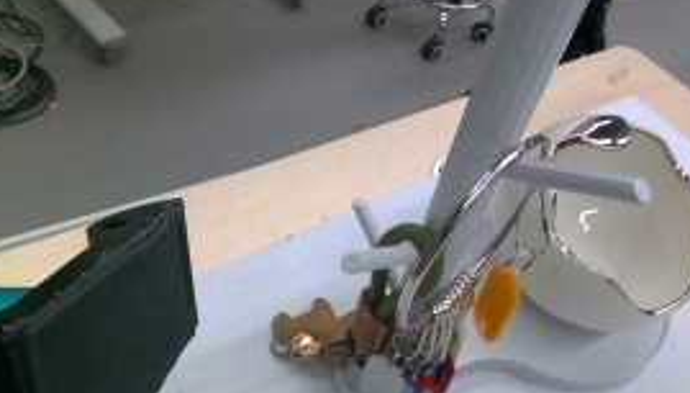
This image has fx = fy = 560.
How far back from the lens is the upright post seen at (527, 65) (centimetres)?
~14.4 cm

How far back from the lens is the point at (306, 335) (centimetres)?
~32.4 cm

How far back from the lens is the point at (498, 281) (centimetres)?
~23.3 cm

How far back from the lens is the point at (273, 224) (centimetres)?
~40.8 cm

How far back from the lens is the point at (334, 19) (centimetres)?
~169.6 cm

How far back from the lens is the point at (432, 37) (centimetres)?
~162.7 cm

